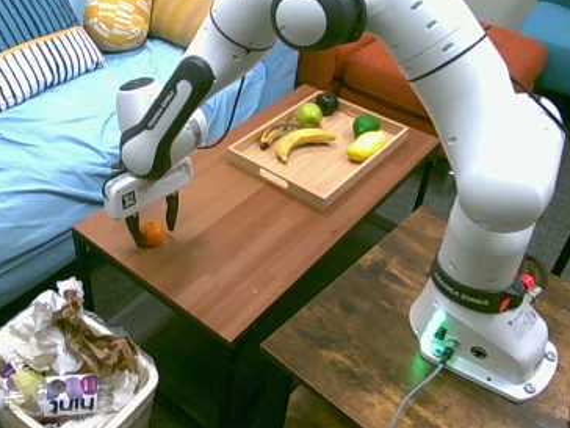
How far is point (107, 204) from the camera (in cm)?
119.2
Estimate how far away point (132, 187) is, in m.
1.19
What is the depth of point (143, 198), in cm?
122.2
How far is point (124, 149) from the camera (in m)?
1.05
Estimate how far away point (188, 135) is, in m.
1.08
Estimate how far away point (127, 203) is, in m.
1.20
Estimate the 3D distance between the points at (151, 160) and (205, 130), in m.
0.14
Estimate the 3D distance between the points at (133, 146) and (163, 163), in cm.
5.7
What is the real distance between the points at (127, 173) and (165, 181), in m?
0.09
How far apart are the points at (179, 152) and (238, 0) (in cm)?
28.8
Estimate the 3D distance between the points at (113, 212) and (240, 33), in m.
0.45
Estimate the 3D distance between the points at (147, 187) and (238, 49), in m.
0.40
